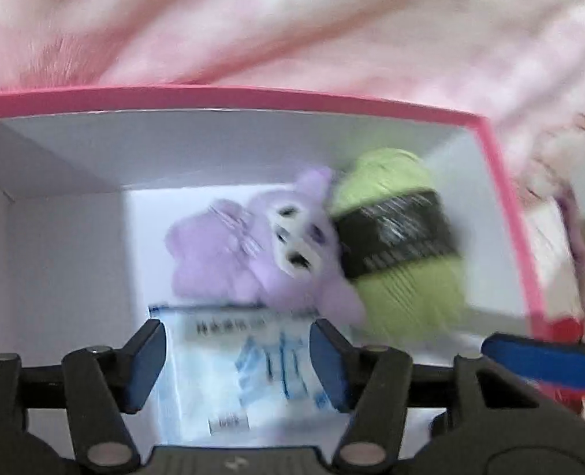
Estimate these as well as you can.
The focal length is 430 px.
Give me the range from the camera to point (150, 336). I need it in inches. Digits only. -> 4.9
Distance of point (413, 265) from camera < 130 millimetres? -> nope
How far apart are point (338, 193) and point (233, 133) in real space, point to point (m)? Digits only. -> 0.084
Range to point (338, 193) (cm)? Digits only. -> 26.5
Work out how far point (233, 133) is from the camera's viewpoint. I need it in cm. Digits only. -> 20.9
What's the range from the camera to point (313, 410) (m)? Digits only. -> 0.239
